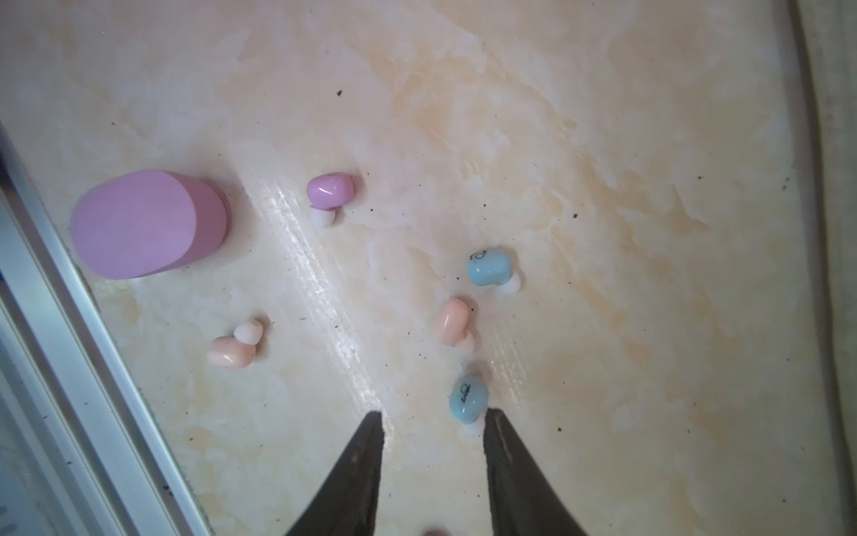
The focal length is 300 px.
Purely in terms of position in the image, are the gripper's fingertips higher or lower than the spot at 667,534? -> Higher
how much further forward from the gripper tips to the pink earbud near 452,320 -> Roughly 0.058 m
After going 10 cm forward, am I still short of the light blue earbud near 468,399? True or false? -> False
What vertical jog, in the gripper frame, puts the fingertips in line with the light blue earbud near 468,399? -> 0.033 m down
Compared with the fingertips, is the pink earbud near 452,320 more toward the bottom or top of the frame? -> Top
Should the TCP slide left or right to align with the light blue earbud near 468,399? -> Right
